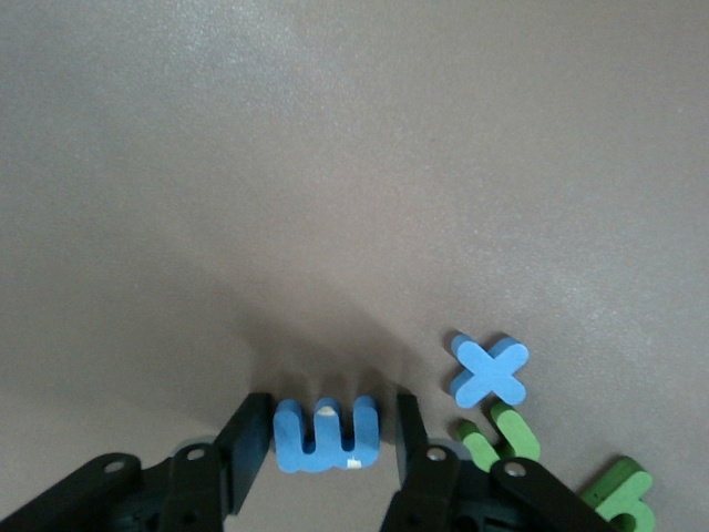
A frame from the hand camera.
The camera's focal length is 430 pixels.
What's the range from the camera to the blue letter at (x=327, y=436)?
Roughly 5.8 in.

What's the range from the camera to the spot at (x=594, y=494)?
Roughly 6.2 in.

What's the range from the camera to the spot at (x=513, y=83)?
Roughly 5.3 in.

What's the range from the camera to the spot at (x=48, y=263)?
Roughly 5.6 in.

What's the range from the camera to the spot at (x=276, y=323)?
Roughly 5.8 in.

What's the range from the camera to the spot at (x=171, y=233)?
Roughly 5.6 in.

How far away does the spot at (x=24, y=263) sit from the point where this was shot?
Roughly 5.6 in.

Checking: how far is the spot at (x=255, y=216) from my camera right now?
Roughly 5.6 in.

